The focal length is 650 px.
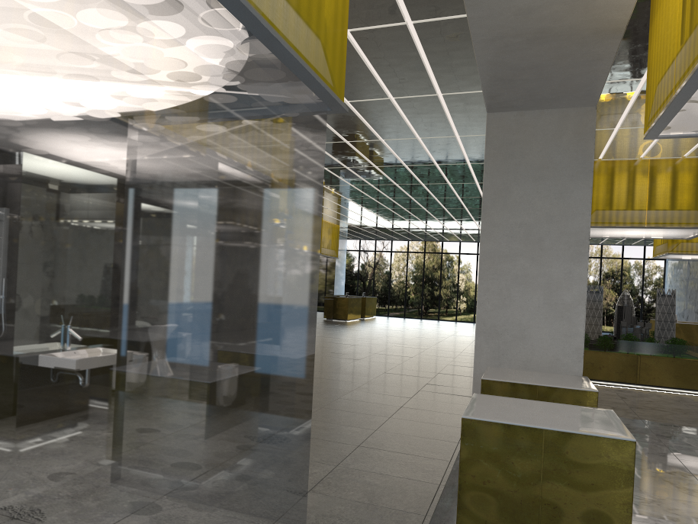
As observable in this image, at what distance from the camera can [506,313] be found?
1205 cm

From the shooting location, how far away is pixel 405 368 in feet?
63.0

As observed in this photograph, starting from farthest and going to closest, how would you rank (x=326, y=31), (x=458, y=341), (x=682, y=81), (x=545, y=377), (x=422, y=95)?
(x=458, y=341) → (x=422, y=95) → (x=545, y=377) → (x=682, y=81) → (x=326, y=31)

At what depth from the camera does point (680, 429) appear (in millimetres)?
13388

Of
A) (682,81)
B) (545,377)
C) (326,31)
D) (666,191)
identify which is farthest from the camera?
(666,191)

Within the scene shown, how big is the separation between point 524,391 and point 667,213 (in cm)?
1188

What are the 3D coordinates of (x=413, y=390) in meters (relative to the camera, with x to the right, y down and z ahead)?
(1.34, 2.86, 15.13)

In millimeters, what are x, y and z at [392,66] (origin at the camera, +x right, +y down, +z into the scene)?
(674, -3214, 11346)

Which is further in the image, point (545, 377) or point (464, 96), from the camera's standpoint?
point (464, 96)

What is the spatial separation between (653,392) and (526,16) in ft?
43.4

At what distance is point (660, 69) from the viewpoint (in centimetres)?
781

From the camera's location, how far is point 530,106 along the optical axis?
467 inches

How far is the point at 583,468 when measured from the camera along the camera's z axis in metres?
5.95

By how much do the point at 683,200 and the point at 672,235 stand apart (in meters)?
2.38

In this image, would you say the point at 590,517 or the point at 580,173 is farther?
the point at 580,173

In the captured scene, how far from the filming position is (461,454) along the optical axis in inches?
242

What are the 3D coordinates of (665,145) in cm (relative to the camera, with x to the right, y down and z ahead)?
(708, -268, 1748)

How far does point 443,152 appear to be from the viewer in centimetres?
1841

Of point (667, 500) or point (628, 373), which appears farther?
point (628, 373)

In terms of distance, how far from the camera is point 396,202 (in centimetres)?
2964

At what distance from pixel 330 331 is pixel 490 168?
2062cm

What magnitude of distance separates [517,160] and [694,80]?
227 inches

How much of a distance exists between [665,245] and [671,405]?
14.6 metres
